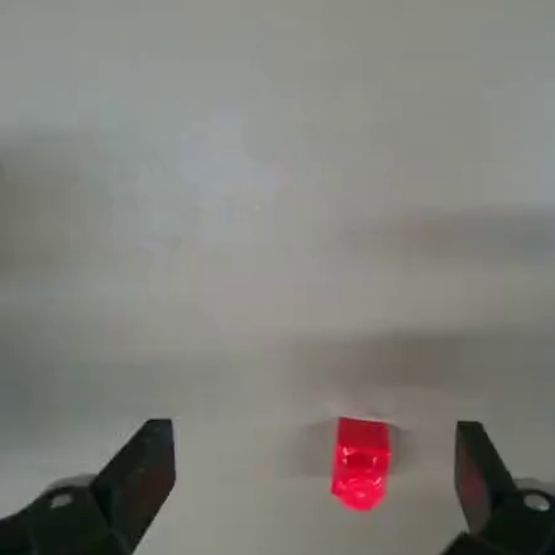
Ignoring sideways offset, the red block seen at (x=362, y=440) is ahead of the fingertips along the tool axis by 0.12 meters.
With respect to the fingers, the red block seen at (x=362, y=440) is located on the right.
